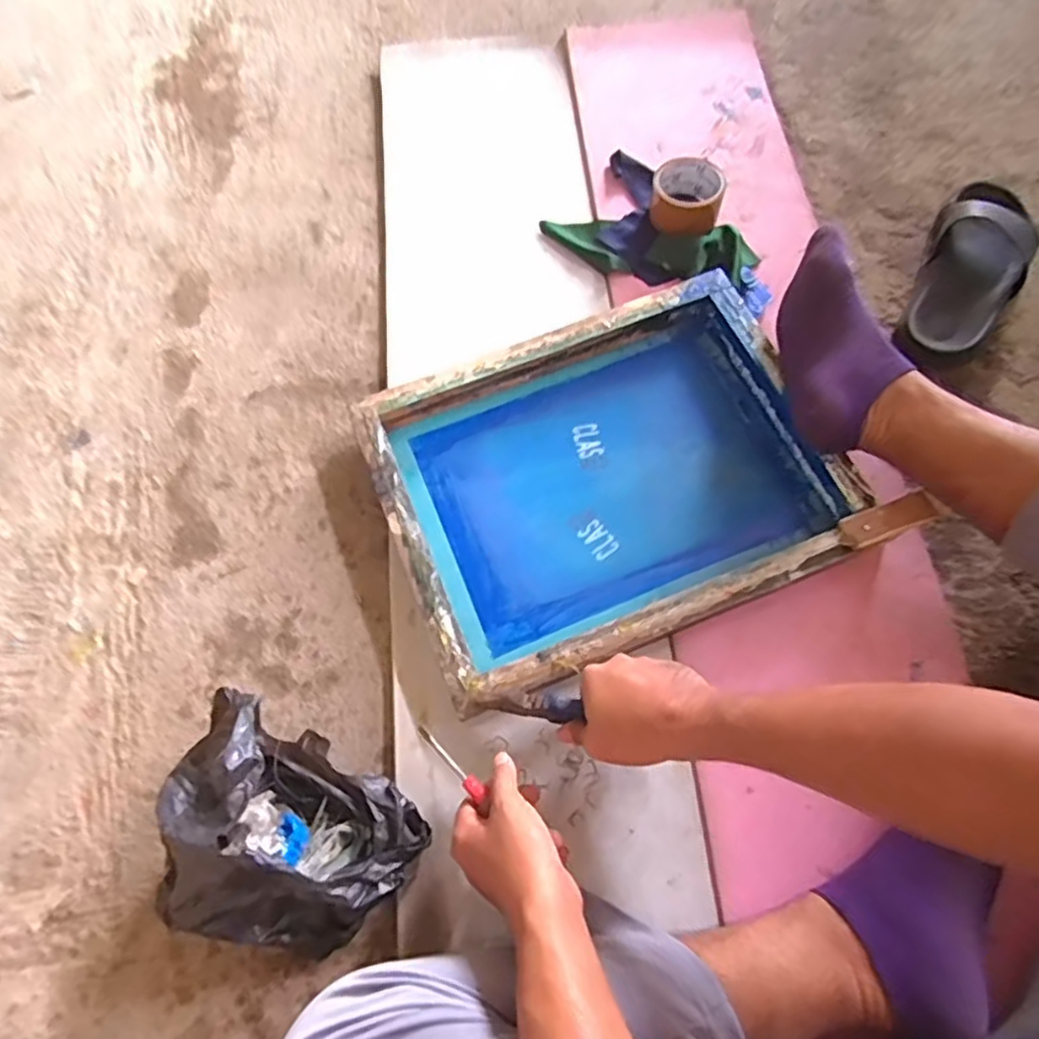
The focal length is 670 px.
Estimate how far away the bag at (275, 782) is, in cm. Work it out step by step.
Edges: (178, 761), (396, 893)
Physical size ≈ 21.1 cm
Size in pixels = √((396 - 178)² + (893 - 761)²) = 255 px
Depth = focal length × physical size / size in pixels = 670 × 21.1 / 255 = 55.4 cm
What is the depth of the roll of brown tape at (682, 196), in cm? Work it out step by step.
Edges: (687, 156), (687, 235)
Physical size ≈ 9.9 cm
Size in pixels = 235 - 156 = 79 px
Depth = focal length × physical size / size in pixels = 670 × 9.9 / 79 = 84.0 cm
